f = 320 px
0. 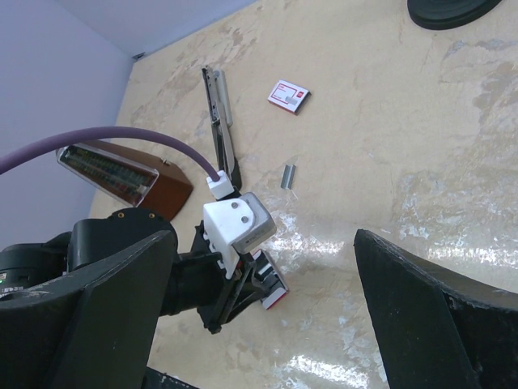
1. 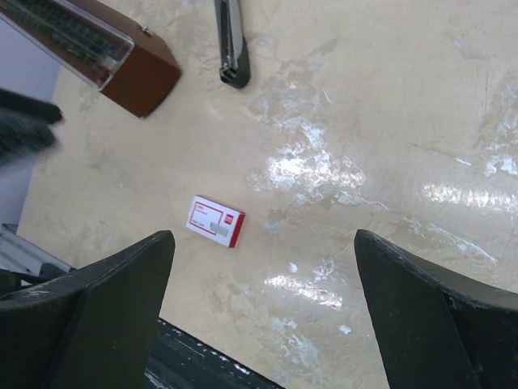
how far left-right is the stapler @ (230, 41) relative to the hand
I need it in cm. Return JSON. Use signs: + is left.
{"left_cm": 3.7}

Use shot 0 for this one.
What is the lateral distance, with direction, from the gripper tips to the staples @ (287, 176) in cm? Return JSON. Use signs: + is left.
{"left_cm": -3.3}

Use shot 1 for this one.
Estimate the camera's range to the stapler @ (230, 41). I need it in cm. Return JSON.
{"result_cm": 35.3}

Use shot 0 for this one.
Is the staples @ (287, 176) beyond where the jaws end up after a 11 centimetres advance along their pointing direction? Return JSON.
{"result": true}

